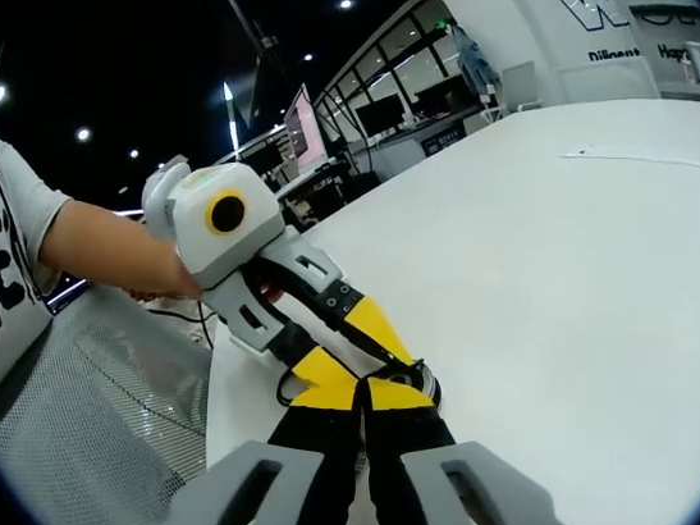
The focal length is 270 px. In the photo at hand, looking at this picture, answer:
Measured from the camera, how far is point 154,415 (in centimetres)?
17.9

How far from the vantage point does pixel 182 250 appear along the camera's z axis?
0.476 ft

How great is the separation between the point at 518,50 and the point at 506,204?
2.172 metres

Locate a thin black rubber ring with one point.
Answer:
[428, 383]

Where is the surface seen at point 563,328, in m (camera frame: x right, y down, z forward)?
(0.126, 0.041, 0.120)

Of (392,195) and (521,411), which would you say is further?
(392,195)

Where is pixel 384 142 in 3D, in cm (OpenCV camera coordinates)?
(30.1, -103.9, 218.3)

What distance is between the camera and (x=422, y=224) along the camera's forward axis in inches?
13.90

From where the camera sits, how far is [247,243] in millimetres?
173

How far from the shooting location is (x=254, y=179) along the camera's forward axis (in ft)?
0.522

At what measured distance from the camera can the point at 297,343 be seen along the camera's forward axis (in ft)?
0.474

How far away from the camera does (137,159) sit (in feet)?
9.658

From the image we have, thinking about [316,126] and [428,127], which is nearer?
[316,126]

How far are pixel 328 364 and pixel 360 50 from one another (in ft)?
15.013

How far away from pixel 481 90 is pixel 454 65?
4.359 feet

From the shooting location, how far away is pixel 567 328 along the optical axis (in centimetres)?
11.9

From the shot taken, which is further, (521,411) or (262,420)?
(262,420)

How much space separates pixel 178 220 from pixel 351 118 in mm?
5028
